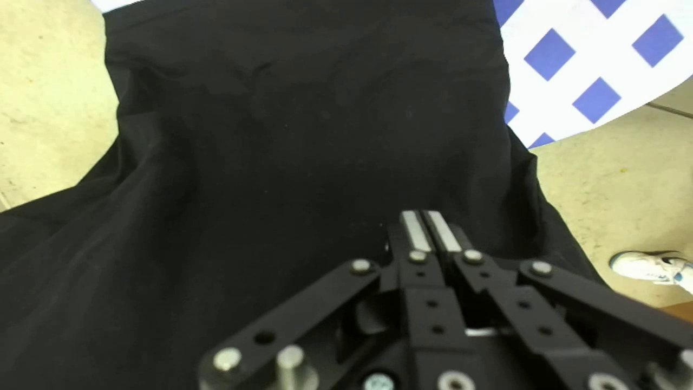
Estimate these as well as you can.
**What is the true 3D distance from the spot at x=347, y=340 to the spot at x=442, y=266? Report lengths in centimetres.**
About 4.2 cm.

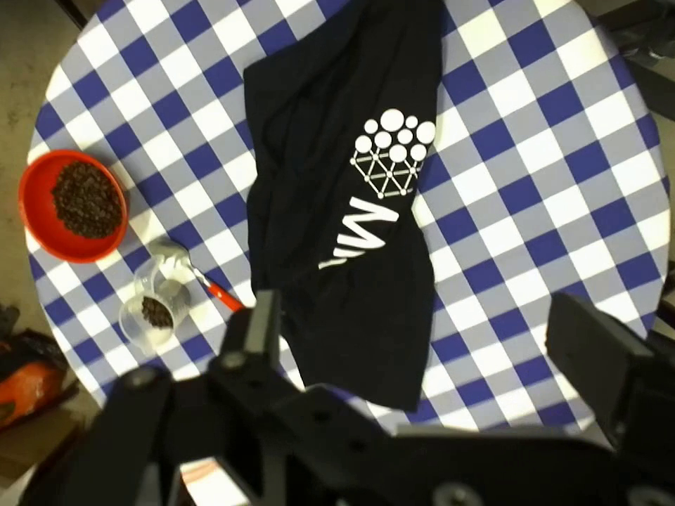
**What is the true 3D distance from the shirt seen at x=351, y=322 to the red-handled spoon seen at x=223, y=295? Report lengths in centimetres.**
About 19.8 cm.

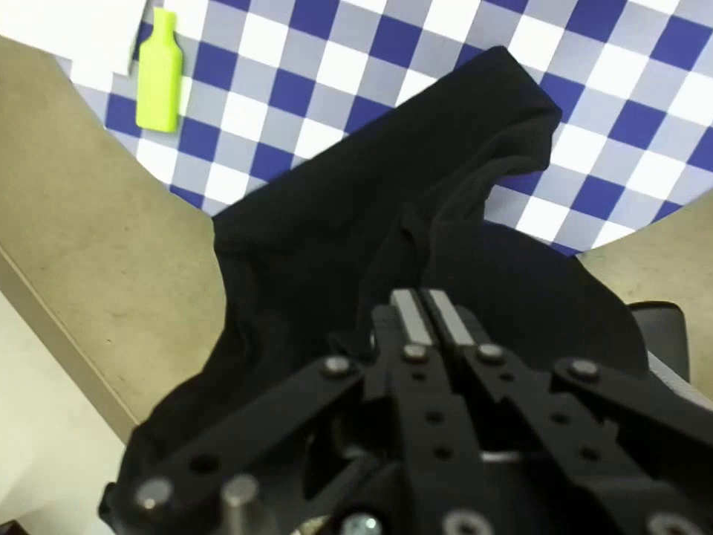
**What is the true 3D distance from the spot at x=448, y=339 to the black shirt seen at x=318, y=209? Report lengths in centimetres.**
About 50.2 cm.

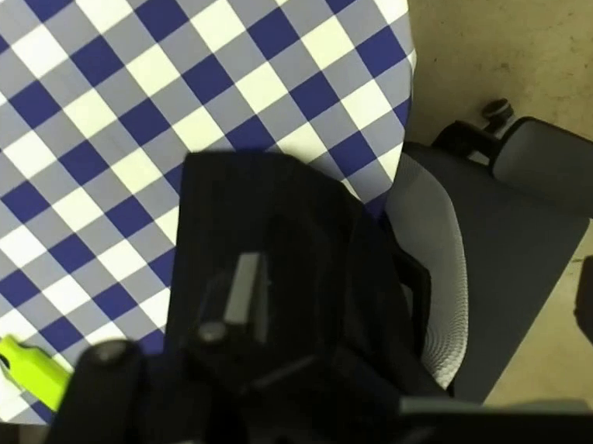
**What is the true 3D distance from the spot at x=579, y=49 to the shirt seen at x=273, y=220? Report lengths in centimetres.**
About 112.3 cm.

